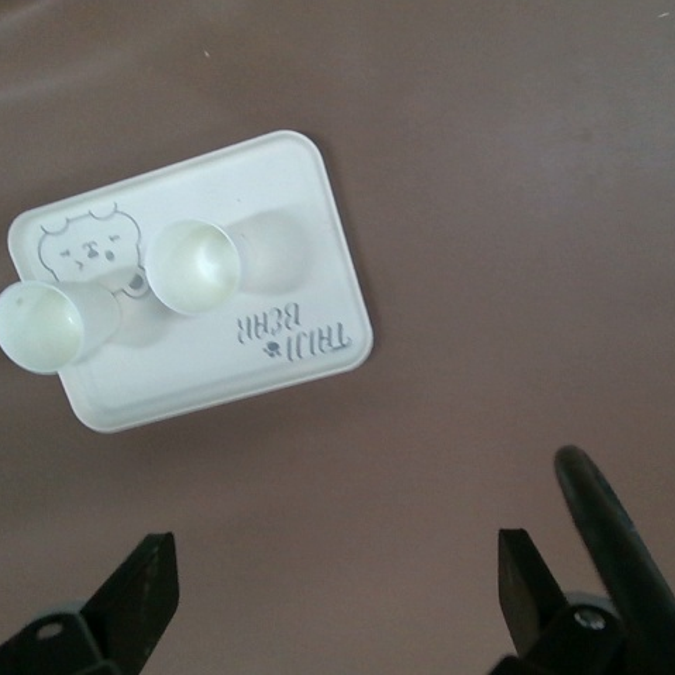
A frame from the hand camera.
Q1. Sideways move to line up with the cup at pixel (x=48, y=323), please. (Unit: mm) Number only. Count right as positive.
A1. -247

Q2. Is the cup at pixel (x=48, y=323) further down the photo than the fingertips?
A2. No

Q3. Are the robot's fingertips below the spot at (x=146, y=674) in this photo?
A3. No

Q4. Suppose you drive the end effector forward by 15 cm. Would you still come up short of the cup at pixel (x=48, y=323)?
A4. Yes

